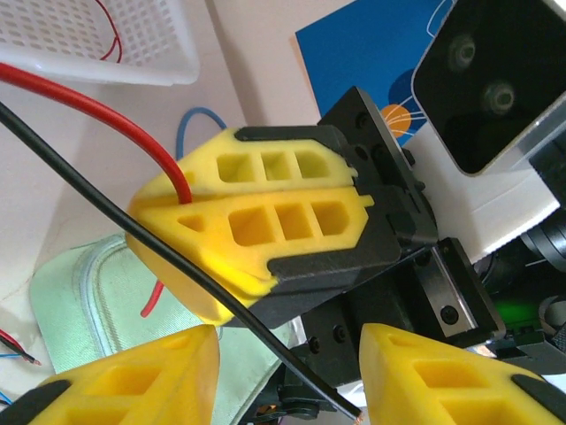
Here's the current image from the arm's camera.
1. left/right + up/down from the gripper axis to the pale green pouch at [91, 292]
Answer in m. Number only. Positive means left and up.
0.151, -0.099
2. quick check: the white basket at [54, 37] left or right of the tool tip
left
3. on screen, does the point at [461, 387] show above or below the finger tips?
below
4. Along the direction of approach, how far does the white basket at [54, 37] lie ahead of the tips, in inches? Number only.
13.7
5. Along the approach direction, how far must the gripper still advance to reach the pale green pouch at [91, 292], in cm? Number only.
14.3
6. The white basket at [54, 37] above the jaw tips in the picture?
yes
